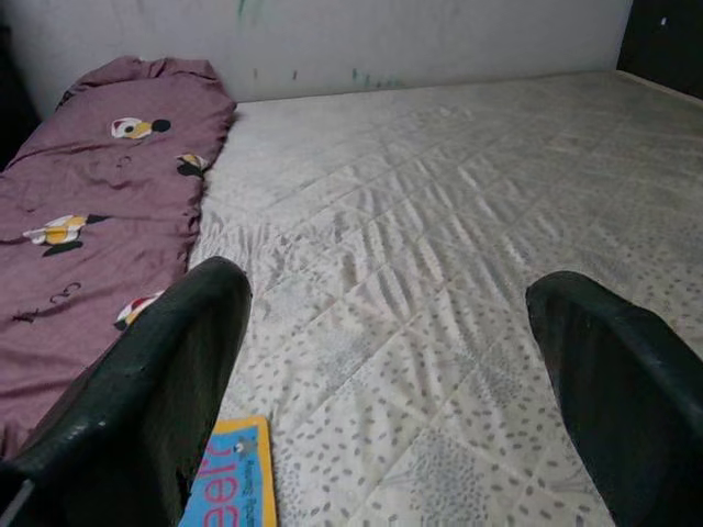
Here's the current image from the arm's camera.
Q1. Please report the distance between the lens and the spot at (x=242, y=486).
1) 213 mm
2) 64 mm
3) 388 mm
4) 117 mm
A1. 3

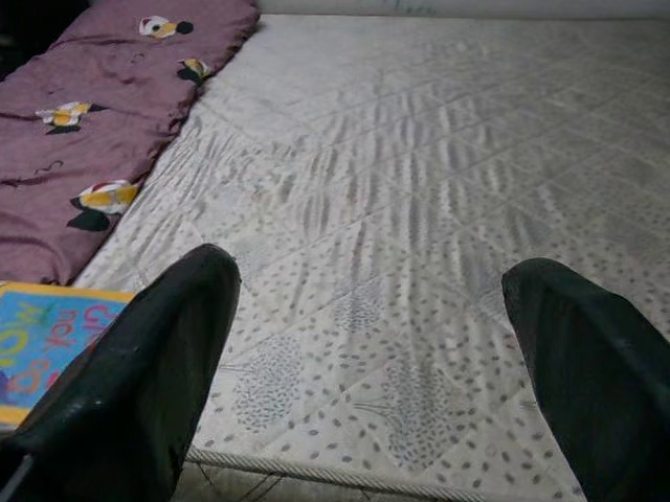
Q2. Please report the distance between the lens and the spot at (x=449, y=210).
1) 617 mm
2) 2950 mm
3) 1040 mm
4) 1751 mm
A2. 1

